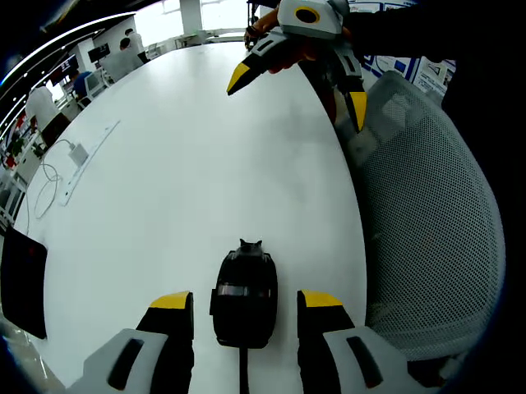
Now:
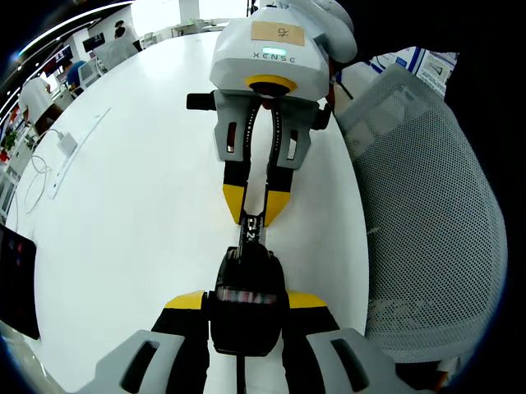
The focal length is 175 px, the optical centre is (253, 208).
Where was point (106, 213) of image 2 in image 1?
[117, 219]
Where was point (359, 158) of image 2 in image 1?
[361, 167]
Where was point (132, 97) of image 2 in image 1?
[141, 107]
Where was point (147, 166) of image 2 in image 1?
[157, 175]
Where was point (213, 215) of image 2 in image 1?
[219, 222]
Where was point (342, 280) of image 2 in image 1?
[342, 284]
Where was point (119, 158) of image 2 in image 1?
[129, 167]
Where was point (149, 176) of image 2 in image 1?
[159, 185]
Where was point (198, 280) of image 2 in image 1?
[204, 283]
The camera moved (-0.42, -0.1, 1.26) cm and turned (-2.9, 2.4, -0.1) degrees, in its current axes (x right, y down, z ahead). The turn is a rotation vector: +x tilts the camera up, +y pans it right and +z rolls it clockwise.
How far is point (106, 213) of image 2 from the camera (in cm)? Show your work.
In image 1: (117, 219)
Lens distortion: too large to triangulate
Depth ≈ 18.8 cm
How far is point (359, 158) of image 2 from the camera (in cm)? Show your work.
In image 1: (361, 167)
Lens distortion: too large to triangulate
Depth ≈ 28.2 cm
